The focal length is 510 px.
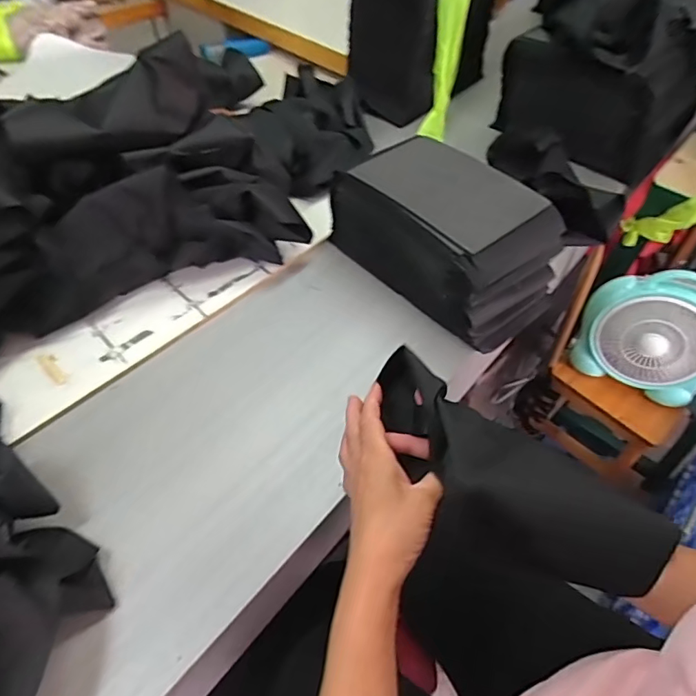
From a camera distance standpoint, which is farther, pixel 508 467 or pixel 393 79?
pixel 393 79

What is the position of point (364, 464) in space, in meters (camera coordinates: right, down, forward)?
(0.013, 0.092, 0.405)

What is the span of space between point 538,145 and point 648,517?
0.66 metres

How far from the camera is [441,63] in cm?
92.4

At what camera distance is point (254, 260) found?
0.72 metres

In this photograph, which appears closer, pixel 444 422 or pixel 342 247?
pixel 444 422

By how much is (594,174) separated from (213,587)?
87.7 centimetres

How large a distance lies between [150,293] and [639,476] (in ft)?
4.06

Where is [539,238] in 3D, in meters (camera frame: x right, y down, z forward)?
(0.230, -0.132, 0.614)

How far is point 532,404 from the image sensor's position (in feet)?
3.65

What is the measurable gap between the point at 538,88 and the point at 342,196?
1.447 ft

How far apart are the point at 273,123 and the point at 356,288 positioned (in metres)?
0.28

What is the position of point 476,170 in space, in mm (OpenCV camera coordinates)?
(165, -227, 654)

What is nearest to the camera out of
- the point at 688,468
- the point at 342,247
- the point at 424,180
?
the point at 424,180

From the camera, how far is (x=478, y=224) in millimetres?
627

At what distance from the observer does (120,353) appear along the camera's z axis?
2.055 ft

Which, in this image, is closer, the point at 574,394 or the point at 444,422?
the point at 444,422

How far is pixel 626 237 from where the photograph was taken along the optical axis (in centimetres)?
95.7

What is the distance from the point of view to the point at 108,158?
60.4cm

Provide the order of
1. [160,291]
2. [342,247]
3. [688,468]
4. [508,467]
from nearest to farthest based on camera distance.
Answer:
[508,467] < [160,291] < [342,247] < [688,468]

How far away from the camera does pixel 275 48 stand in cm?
117.1

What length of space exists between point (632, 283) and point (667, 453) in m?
0.56

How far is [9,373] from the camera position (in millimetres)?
599
